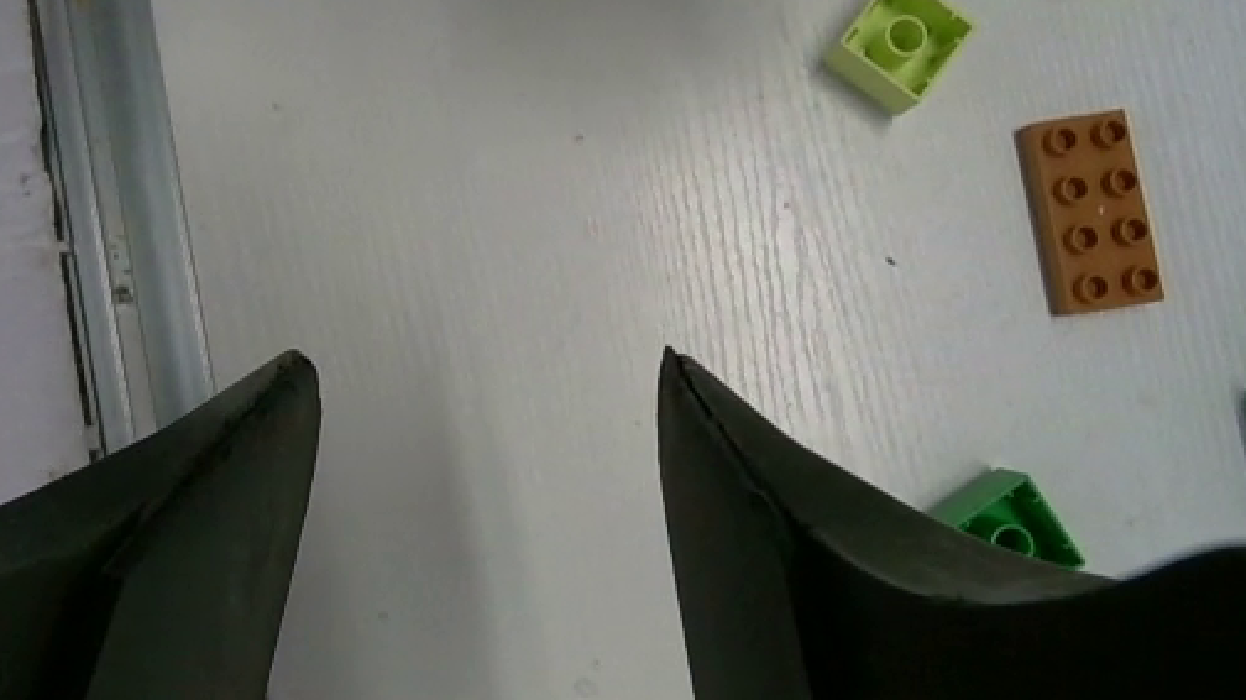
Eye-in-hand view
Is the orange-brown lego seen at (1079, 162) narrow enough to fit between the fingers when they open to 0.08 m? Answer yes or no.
Yes.

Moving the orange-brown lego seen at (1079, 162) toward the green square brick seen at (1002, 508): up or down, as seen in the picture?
down

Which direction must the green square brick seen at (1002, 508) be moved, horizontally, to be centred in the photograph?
left

